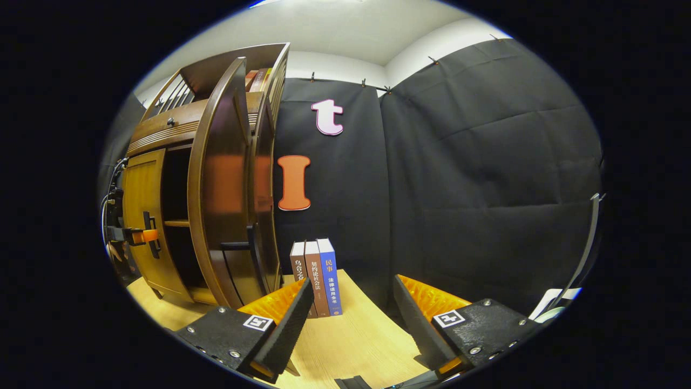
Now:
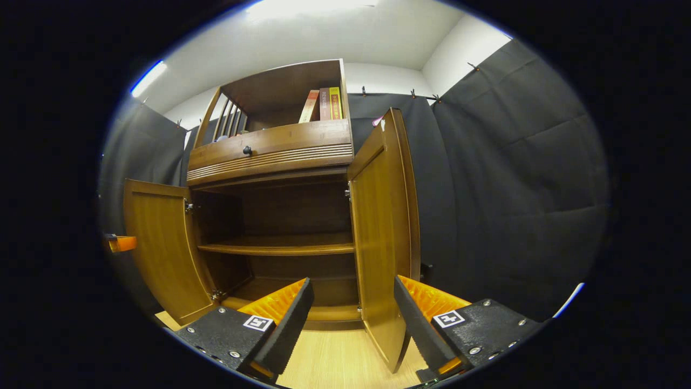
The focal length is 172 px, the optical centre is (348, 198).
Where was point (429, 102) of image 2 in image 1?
[379, 93]
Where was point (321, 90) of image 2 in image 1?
[260, 70]
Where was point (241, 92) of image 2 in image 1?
[196, 73]
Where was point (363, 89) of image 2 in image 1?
[312, 75]
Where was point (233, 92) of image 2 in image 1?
[189, 72]
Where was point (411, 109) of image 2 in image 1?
[355, 97]
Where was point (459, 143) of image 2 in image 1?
[400, 133]
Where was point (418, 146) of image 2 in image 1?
[355, 133]
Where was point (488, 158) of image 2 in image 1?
[428, 148]
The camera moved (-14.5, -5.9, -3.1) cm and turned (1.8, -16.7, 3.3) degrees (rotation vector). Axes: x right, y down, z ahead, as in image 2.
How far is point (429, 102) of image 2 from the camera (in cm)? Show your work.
Same point in image 1: (379, 93)
Lens distortion: too large to triangulate
Depth ≈ 109.7 cm
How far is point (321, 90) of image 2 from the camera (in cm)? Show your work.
Same point in image 1: (260, 70)
Lens distortion: too large to triangulate
Depth ≈ 63.3 cm
